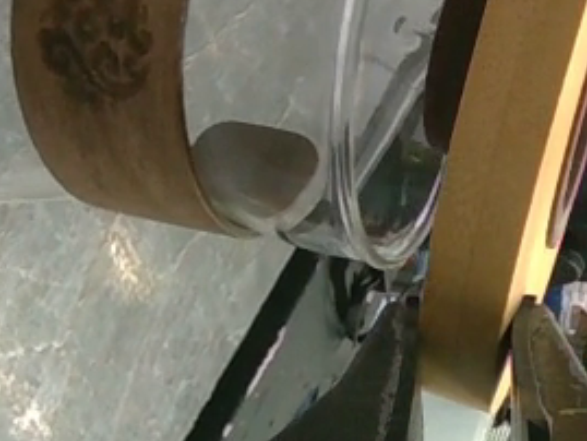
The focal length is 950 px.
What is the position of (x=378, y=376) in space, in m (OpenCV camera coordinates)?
(0.010, 0.017, 0.106)

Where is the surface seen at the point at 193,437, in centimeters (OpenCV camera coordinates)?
(-4.0, 9.2, 41.8)

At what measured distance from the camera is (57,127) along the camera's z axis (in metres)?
0.163

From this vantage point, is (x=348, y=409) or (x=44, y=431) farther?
(x=44, y=431)

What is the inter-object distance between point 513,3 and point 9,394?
228 millimetres

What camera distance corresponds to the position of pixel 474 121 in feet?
0.379

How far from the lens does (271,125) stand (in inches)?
5.80

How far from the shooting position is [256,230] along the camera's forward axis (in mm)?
170

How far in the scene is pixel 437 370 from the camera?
0.129 metres

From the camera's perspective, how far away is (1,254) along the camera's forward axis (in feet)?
0.927

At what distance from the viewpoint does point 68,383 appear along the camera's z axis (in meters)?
0.324

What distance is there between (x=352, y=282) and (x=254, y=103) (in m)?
0.393

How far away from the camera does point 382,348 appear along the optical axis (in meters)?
0.117

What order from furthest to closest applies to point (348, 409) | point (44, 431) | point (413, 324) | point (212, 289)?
point (212, 289), point (44, 431), point (413, 324), point (348, 409)

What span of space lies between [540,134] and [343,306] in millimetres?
426

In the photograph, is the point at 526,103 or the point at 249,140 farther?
the point at 249,140

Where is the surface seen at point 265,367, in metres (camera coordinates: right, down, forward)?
(-0.011, 0.070, 0.462)

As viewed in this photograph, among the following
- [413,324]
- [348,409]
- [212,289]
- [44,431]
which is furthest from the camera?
[212,289]

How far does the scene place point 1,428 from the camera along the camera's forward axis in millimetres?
297

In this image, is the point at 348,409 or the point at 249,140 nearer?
the point at 348,409

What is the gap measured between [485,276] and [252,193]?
0.049m

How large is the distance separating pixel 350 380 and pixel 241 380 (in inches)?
13.68

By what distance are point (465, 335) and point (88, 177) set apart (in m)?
0.075
